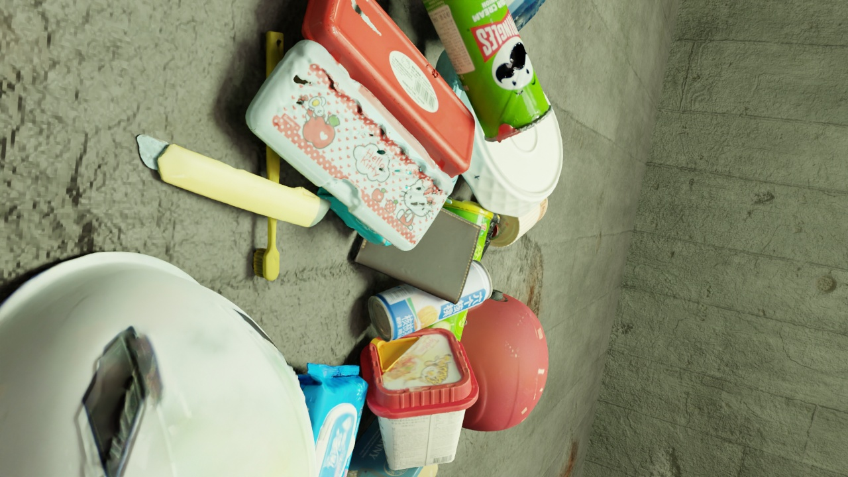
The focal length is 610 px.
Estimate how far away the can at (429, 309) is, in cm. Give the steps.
Endpoints: (371, 322), (489, 274)
Physical size ≈ 14.2 cm
Size in pixels = √((489 − 371)² + (322 − 274)²) = 127 px
Distance = focal length × physical size / size in pixels = 610 × 14.2 / 127 = 68.2 cm
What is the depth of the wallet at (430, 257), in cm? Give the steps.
Endpoints: (362, 241), (464, 284)
Physical size ≈ 11.7 cm
Size in pixels = √((464 − 362)² + (284 − 241)²) = 111 px
Distance = focal length × physical size / size in pixels = 610 × 11.7 / 111 = 64.3 cm
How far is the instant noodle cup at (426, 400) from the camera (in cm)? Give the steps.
Endpoints: (423, 328), (422, 466)
Physical size ≈ 15.1 cm
Size in pixels = √((423 − 422)² + (466 − 328)²) = 138 px
Distance = focal length × physical size / size in pixels = 610 × 15.1 / 138 = 66.7 cm
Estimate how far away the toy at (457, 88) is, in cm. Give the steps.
Endpoints: (445, 52), (461, 201)
Physical size ≈ 16.2 cm
Size in pixels = √((461 − 445)² + (201 − 52)²) = 150 px
Distance = focal length × physical size / size in pixels = 610 × 16.2 / 150 = 65.9 cm
